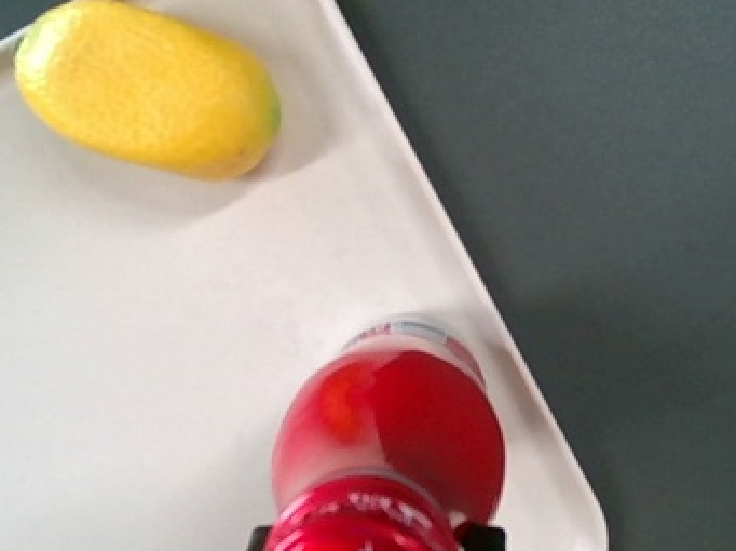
the lemon width: 1.8 inches.
physical length of the lemon: 3.2 inches.
depth of the lemon: 9.8 inches.
